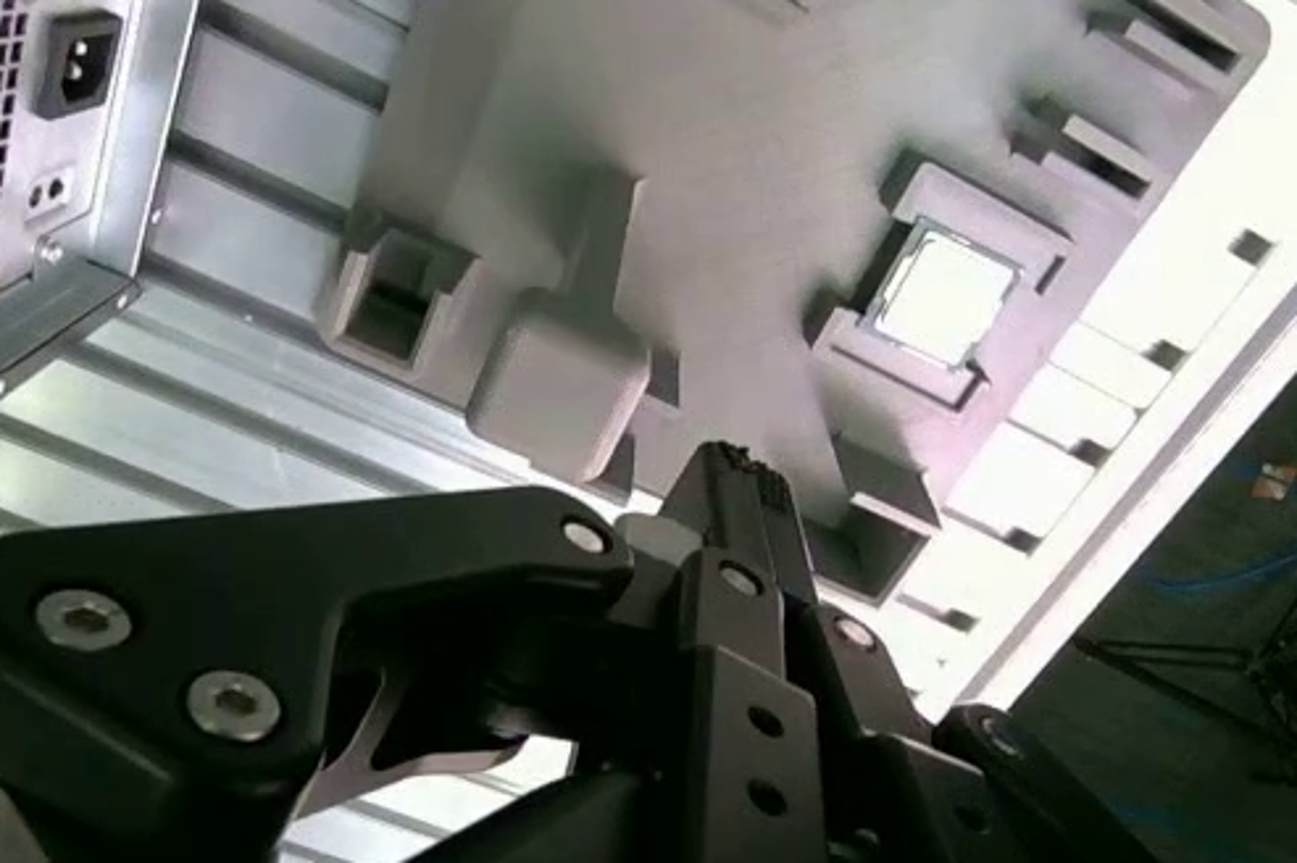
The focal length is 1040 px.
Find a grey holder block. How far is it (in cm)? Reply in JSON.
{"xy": [401, 285], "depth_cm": 31.6}
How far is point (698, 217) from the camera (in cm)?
31.5
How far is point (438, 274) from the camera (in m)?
0.31
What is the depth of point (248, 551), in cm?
9.0
